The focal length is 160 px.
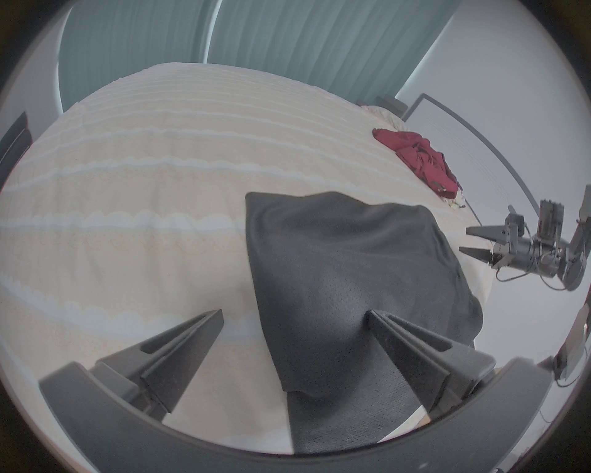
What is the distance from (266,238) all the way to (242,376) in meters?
0.09

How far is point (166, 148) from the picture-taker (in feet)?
0.44

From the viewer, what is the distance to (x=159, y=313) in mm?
71

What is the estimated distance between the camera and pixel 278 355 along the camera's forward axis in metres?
0.08

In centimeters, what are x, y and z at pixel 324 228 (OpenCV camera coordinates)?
(2.5, -0.6, 13.4)

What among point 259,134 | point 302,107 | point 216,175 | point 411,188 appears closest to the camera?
point 216,175

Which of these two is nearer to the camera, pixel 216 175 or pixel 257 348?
pixel 257 348

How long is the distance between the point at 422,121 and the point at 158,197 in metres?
1.76

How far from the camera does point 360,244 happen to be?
13.6 centimetres

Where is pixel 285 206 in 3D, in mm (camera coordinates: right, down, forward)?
(-8, -26, 136)

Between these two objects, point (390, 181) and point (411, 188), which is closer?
point (390, 181)

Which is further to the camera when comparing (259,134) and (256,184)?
(259,134)

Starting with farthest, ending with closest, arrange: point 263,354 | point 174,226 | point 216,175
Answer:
point 216,175, point 174,226, point 263,354

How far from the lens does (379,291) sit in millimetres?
112

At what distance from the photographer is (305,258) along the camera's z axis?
110 mm

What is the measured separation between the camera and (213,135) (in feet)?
0.57

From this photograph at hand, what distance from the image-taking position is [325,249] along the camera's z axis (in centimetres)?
12.0

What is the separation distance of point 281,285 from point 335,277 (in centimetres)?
3.8

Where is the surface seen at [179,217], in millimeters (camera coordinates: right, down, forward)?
(-89, -14, 107)

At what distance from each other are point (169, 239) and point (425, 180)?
63.6 cm

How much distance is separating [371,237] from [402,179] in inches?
11.99

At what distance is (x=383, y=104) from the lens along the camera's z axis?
1.21 meters

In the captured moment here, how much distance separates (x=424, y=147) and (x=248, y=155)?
25.99 inches
